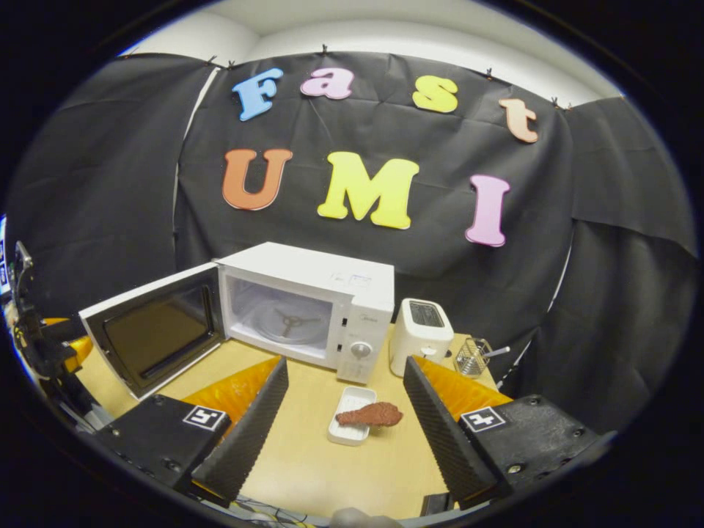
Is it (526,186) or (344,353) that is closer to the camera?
(344,353)

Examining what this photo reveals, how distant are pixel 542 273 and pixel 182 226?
1683 mm

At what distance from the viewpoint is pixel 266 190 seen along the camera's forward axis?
0.871 metres

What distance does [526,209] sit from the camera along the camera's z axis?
0.719 metres

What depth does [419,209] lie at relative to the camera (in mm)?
818

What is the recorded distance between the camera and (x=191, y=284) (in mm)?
393

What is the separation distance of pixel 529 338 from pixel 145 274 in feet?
5.717

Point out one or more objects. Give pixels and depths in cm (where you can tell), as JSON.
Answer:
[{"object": "white toaster", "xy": [420, 334], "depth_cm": 47.9}, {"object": "small white dish", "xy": [349, 433], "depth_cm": 32.5}, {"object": "pale wooden table", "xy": [307, 455]}, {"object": "small wire basket", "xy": [474, 356]}]

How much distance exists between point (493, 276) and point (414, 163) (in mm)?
578

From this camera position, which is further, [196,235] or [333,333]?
[196,235]

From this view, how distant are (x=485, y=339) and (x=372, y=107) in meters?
1.202

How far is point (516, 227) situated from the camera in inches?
29.29

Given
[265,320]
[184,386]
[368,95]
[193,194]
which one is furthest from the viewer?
[193,194]

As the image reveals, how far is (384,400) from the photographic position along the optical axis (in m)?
0.434

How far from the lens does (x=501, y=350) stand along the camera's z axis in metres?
0.465

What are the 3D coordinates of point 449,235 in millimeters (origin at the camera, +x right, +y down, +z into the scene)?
(360, -119, 811)

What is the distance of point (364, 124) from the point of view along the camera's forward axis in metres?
0.779

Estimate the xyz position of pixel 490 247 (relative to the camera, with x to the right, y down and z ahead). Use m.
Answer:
(0.529, -0.074, 0.783)
